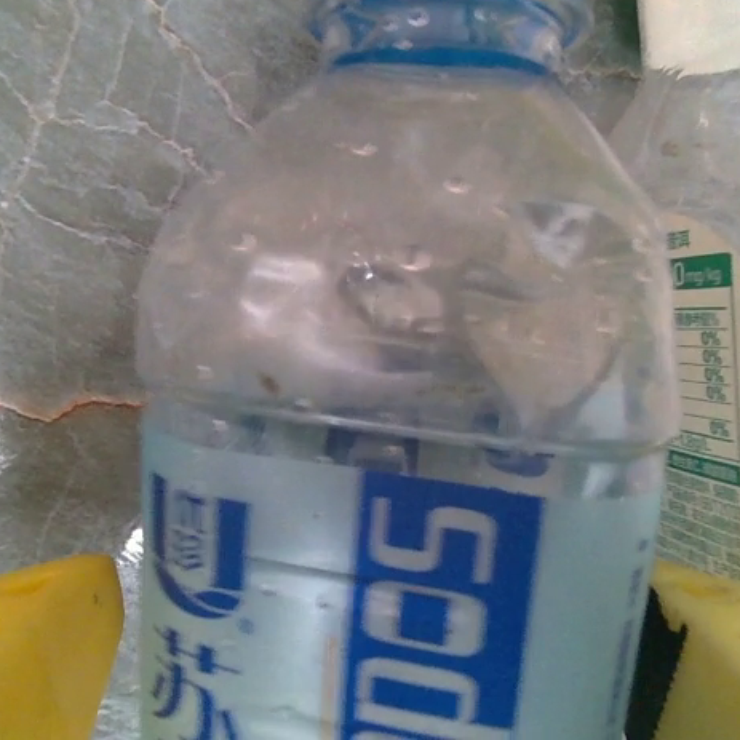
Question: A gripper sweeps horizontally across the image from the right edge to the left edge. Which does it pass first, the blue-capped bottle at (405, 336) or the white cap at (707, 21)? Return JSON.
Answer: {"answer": "the white cap"}

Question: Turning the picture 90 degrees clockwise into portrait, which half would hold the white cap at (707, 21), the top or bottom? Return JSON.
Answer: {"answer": "bottom"}

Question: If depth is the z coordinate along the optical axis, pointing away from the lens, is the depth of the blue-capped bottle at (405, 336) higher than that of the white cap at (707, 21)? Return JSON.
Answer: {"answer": "no"}

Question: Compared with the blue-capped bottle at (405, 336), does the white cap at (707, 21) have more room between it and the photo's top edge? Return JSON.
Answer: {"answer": "no"}

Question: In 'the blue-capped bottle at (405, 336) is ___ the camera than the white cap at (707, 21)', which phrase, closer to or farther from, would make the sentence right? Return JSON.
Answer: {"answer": "closer to"}

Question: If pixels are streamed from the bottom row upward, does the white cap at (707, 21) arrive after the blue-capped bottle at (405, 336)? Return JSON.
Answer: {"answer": "yes"}

